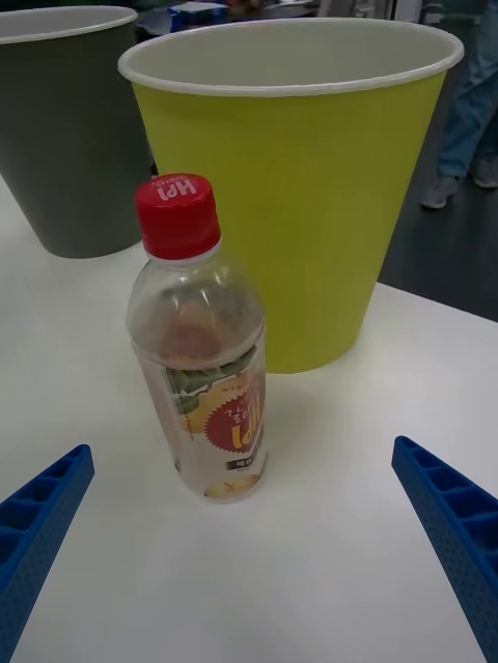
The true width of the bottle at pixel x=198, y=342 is 6.3 cm.
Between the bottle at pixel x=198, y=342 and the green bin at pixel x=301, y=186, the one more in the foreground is the bottle.
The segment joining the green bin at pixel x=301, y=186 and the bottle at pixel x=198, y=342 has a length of 11.0 cm.
